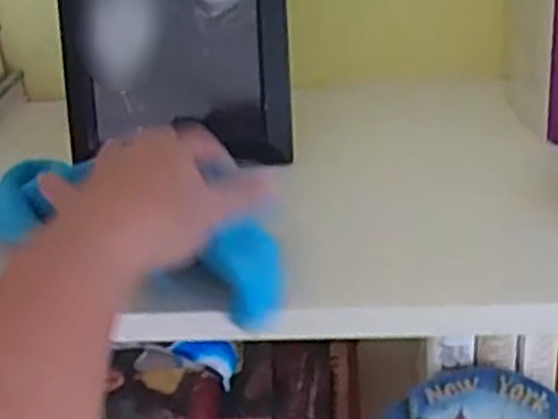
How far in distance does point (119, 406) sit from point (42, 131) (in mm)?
256

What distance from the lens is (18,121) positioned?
0.692 metres

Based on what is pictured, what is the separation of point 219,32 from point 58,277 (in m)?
0.255

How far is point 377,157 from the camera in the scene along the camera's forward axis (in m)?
0.596

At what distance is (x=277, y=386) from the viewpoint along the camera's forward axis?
0.634m

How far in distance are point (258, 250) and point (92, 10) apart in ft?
0.749

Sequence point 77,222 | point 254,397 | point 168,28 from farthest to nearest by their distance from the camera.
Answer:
point 254,397 → point 168,28 → point 77,222

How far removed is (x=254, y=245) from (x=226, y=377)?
0.218m

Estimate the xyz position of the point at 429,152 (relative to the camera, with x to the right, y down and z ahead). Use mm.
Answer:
(108, -41, 594)

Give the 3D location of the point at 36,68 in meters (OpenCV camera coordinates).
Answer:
(-0.208, -0.121, 0.694)

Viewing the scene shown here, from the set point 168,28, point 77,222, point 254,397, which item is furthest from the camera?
point 254,397

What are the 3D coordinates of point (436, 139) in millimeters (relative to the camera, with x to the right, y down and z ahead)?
(114, -50, 597)

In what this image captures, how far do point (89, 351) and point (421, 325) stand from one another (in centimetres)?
16.8

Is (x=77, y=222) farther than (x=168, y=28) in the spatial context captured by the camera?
No

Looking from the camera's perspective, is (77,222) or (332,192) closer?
(77,222)

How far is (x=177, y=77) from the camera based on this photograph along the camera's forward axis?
1.786 ft

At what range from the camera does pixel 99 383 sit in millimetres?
317

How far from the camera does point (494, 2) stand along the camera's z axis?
61.0 cm

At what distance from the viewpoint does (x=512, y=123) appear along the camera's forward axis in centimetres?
58.9

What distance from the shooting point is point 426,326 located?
404mm

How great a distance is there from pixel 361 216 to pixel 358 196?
0.049 ft

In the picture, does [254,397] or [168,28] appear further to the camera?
[254,397]

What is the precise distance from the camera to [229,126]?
1.770 feet
